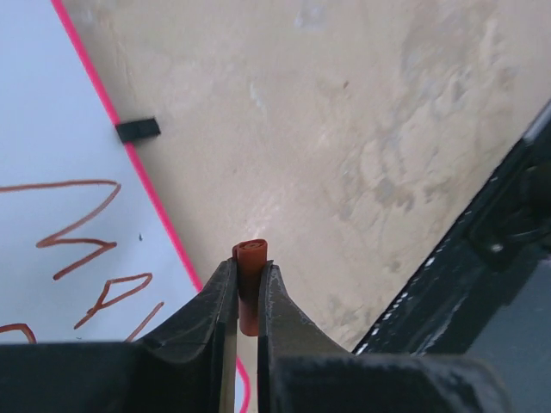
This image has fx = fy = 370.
From where the picture was taken, pixel (x=448, y=281) is about 14.7 inches away.
Pixel (x=151, y=138) lies at roughly 10.4 inches from the camera.
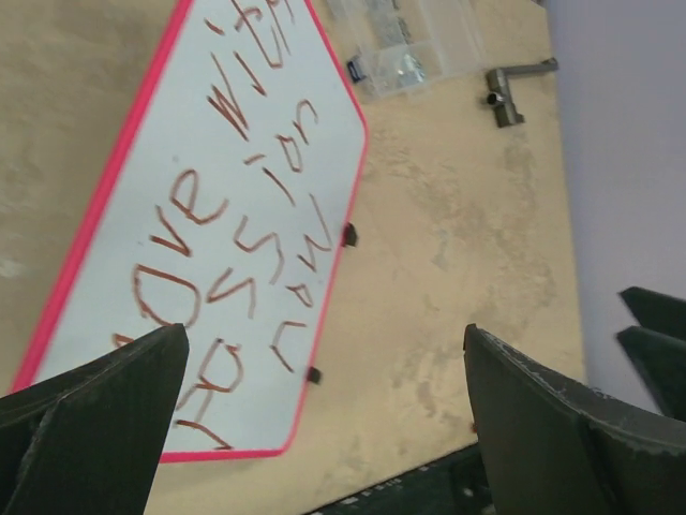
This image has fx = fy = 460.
From where the picture was taken, pixel (x=562, y=402) is about 3.4 inches away.
Pixel (x=615, y=35) lies at roughly 30.3 inches from the camera.
